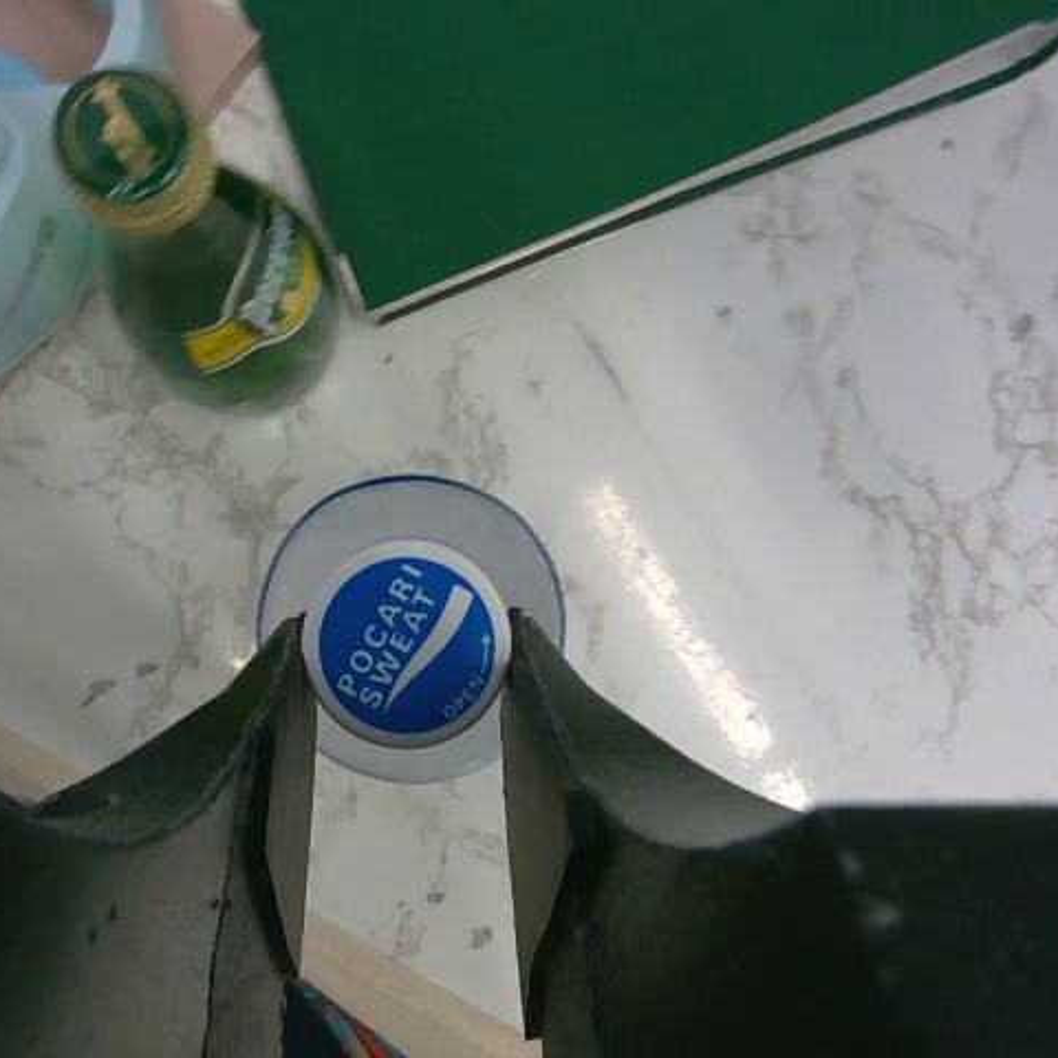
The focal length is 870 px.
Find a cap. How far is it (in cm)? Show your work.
Position in the image: (137, 166)
Edges: (72, 191), (188, 114)
Span in pixels = sqrt((188 - 72)^2 + (191 - 114)^2) = 139 px
Actual span ≈ 2.5 cm
Depth = focal length * actual span / span in pixels = 870 * 2.5 / 139 = 15.6 cm
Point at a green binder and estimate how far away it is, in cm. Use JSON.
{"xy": [477, 137], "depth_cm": 32.0}
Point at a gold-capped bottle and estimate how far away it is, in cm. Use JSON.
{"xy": [217, 270], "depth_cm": 20.0}
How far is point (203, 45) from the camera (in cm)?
31.7
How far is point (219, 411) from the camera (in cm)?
34.0
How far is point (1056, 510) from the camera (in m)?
0.36
